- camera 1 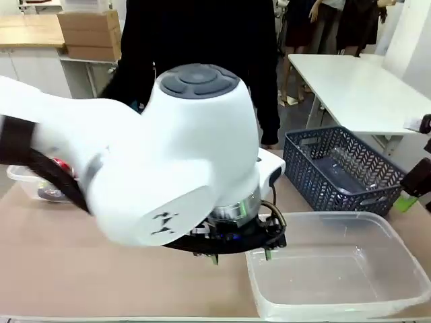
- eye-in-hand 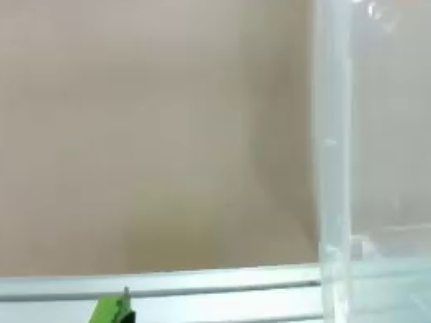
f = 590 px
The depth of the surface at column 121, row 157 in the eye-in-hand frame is 267 mm.
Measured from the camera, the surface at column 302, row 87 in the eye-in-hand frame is 266 mm away.
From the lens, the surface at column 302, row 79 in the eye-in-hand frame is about 265 mm away.
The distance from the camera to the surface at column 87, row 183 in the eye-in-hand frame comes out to 269 mm.
